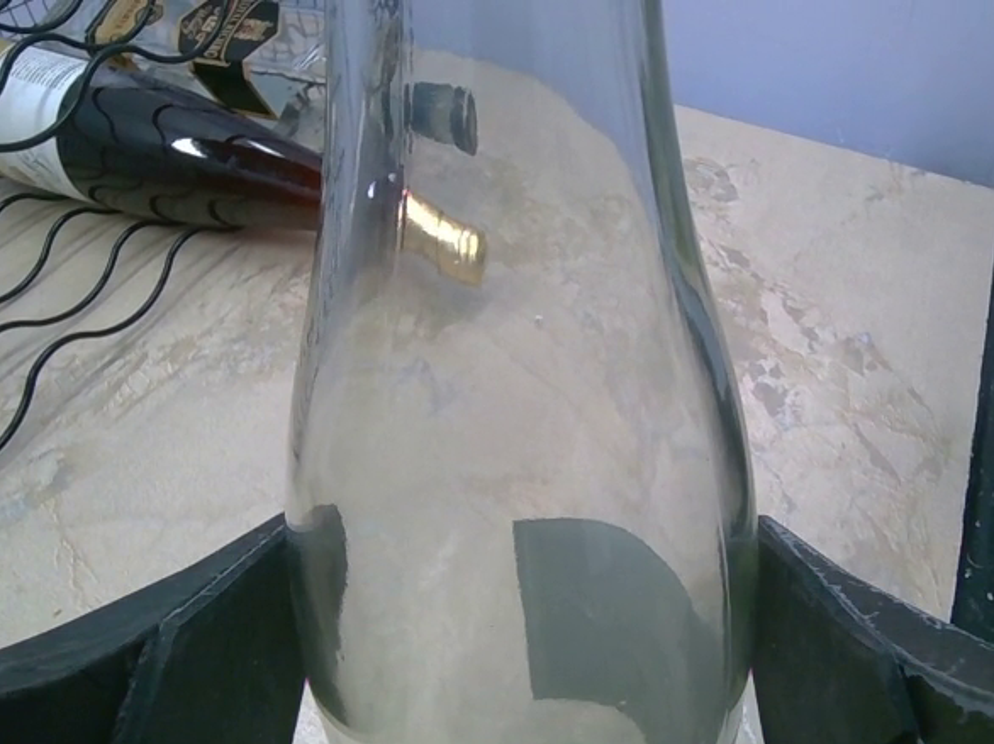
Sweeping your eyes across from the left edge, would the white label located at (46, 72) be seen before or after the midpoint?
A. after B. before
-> B.
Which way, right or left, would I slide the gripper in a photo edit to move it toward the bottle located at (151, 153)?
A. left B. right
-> A.
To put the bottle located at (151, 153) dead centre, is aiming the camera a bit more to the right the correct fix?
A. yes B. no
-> B.
